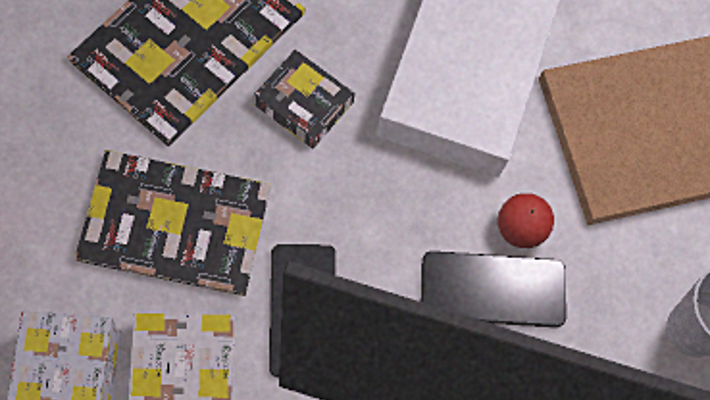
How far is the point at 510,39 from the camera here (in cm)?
115.8

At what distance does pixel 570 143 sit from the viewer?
115.4cm

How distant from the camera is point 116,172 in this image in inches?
43.81

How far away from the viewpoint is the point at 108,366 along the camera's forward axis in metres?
1.001

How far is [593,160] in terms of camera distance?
1.149 meters

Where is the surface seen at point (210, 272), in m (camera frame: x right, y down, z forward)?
(-0.153, 0.076, 1.083)

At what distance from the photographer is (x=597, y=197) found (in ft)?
3.723

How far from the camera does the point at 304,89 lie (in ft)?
3.766

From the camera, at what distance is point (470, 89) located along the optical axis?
1133 millimetres

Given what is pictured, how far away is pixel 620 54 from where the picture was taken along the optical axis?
3.926ft
